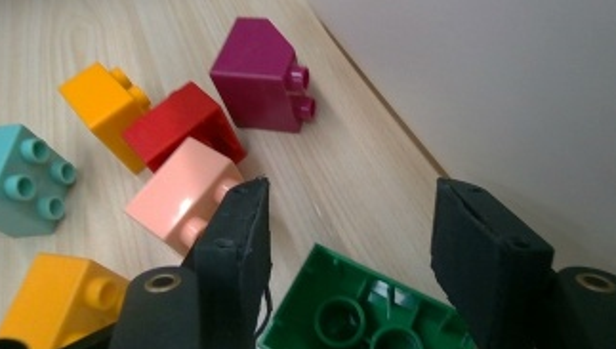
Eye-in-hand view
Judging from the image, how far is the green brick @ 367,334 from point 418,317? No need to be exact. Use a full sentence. Measured in 3D, the distance from the green brick @ 367,334 to point 418,317 is 14 mm.
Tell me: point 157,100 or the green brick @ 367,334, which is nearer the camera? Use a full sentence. Weighing point 157,100 against the green brick @ 367,334 for camera distance, the nearer is the green brick @ 367,334.
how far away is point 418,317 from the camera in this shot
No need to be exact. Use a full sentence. The range from the camera to point 418,317 is 106 mm.
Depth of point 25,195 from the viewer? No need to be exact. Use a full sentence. The distance from the camera to point 25,195 is 150 mm.
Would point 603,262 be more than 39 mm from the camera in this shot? Yes.
